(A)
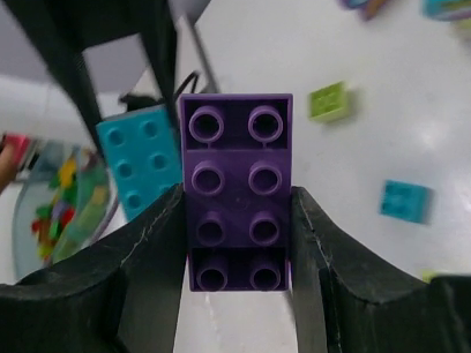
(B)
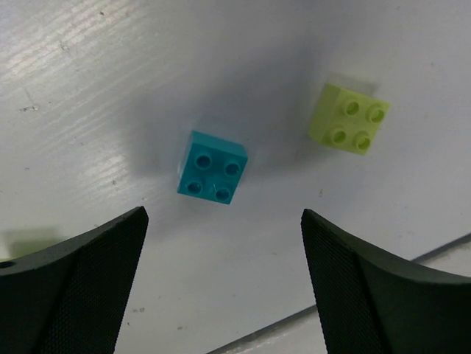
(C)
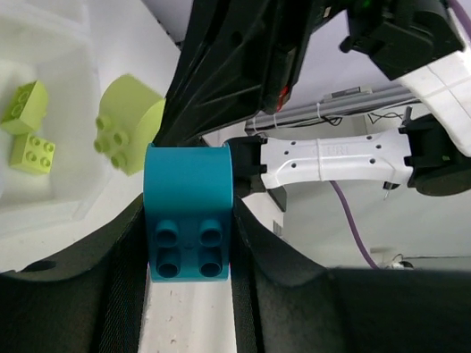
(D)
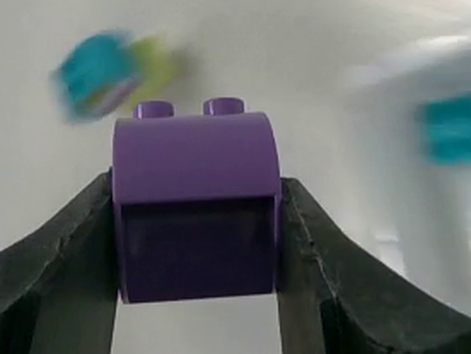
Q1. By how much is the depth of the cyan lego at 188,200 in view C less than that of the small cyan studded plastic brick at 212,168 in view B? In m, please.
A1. 0.036 meters.

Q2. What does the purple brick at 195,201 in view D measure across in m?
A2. 0.032 meters.

